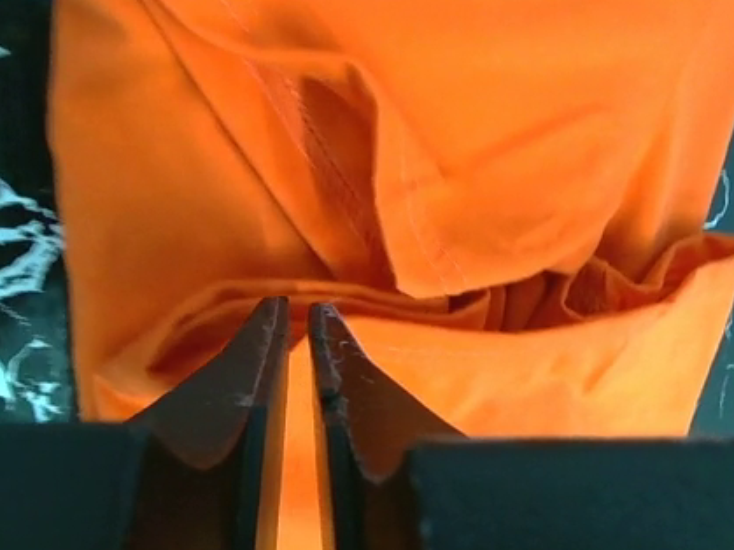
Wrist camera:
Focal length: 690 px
**distance from camera to the spot at <77, 104>? Use centimetres.**
13.1

**distance from camera to the spot at <531, 4>? Use centimetres.**
16.5

**distance from camera to the spot at <428, 300>? Use centimetres.**
17.7

